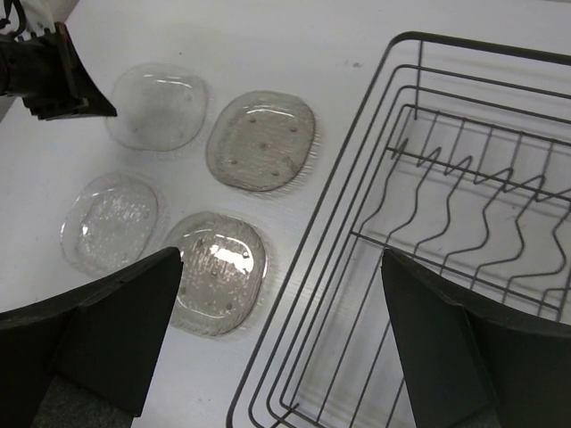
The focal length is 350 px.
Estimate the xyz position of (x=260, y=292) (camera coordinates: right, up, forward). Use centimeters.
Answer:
(-3.8, -9.5, 40.9)

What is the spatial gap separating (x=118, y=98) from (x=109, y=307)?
0.564m

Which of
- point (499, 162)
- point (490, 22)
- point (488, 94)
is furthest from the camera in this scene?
point (490, 22)

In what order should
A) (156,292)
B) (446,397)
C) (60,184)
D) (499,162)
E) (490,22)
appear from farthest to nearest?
(60,184), (490,22), (499,162), (156,292), (446,397)

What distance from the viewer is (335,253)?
0.403 meters

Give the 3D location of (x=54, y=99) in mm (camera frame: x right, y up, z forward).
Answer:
(-276, 130, 400)

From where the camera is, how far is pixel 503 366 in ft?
0.206

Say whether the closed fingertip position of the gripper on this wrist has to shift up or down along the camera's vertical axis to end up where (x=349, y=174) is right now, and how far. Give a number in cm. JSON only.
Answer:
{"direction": "up", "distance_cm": 6.4}

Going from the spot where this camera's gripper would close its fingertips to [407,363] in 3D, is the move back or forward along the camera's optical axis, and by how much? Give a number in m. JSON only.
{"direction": "back", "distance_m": 0.034}

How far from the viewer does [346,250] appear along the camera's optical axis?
401 mm

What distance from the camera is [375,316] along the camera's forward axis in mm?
370

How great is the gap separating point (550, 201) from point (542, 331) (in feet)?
1.234

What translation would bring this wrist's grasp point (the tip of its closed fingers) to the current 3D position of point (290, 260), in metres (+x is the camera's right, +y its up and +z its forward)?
(0.002, -0.039, 0.264)

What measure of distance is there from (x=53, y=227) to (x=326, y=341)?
428 mm

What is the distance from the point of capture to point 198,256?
44.2 centimetres

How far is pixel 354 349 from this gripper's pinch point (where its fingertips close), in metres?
0.260

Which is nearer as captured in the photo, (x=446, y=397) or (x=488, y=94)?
(x=446, y=397)

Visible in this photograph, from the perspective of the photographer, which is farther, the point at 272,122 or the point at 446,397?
the point at 272,122

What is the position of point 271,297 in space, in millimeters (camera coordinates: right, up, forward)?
(-25, -99, 405)

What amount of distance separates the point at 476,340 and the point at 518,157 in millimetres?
388

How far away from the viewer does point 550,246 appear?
1.149 feet

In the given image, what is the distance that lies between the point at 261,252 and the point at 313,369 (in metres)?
0.143

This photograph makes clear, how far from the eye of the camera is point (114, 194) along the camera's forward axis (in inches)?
19.82

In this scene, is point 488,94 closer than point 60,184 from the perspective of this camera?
Yes

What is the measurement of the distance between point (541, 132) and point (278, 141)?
1.009 feet

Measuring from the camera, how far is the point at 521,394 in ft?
0.197

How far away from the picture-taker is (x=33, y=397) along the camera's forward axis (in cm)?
6.7
